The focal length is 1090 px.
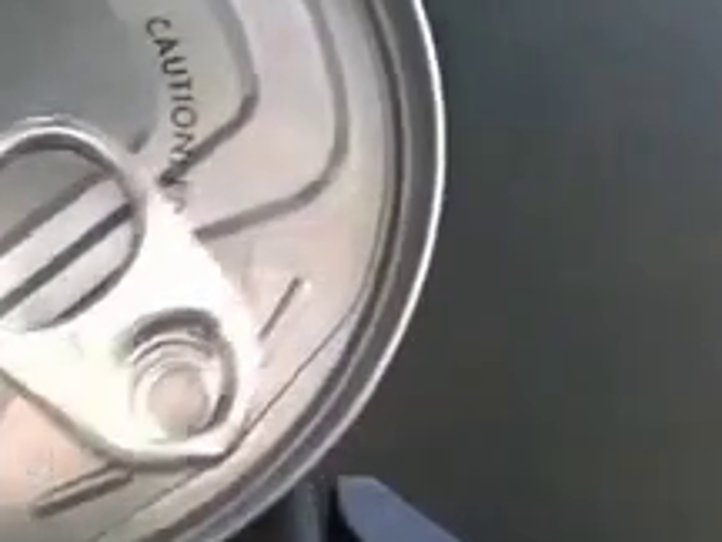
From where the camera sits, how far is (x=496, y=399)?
14.1cm

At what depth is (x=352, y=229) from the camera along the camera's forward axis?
10.4 cm

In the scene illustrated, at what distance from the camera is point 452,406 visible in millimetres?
139

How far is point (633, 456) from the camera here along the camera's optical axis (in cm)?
14.4

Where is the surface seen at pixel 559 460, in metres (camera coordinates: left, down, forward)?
(-0.025, 0.024, 0.141)

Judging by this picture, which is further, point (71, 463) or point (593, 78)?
point (593, 78)

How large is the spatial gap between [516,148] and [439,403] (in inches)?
1.43

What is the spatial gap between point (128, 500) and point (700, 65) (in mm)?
108

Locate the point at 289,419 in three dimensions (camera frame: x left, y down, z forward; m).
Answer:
(0.007, 0.013, 0.096)

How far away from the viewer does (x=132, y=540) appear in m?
0.090

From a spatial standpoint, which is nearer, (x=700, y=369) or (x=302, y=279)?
(x=302, y=279)

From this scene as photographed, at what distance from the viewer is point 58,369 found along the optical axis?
0.308 ft

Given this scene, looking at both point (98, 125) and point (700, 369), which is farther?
point (700, 369)

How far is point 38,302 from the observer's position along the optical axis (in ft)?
0.316

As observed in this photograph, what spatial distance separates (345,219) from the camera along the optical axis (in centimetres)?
10.4

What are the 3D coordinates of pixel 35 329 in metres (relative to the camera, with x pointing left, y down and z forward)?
(0.029, 0.005, 0.095)

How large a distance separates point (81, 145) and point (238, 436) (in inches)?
1.24

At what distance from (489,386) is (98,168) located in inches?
2.46

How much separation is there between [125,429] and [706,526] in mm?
85

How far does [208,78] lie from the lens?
0.105 meters

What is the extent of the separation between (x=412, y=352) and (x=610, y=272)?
3.0 centimetres
